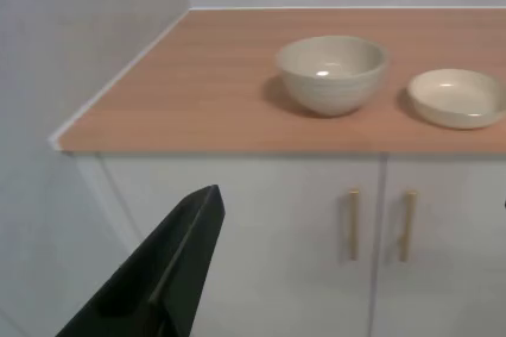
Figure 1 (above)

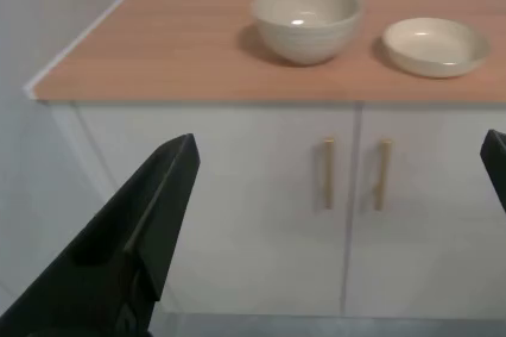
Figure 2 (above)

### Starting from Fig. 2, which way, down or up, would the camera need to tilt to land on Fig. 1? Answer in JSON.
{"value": "up"}

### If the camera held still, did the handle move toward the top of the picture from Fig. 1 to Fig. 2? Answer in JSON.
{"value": "yes"}

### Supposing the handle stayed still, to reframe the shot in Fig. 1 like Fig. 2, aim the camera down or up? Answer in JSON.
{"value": "down"}

